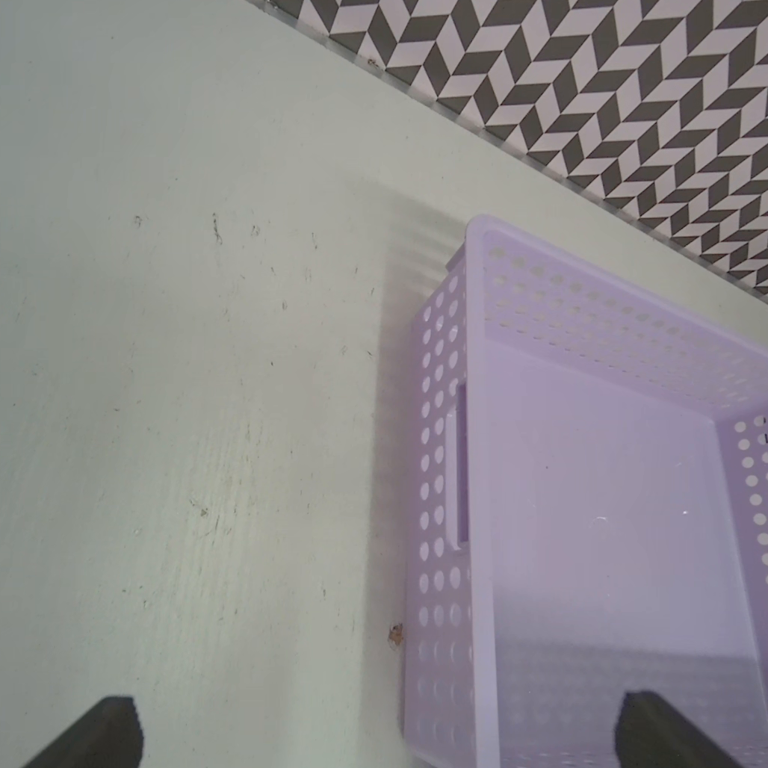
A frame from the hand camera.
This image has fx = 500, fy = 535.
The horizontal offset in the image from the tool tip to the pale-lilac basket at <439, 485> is 4.6 cm right.
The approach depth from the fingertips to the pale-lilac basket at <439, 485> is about 14.9 cm.
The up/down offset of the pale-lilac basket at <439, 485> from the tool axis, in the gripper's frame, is 5.5 cm down.
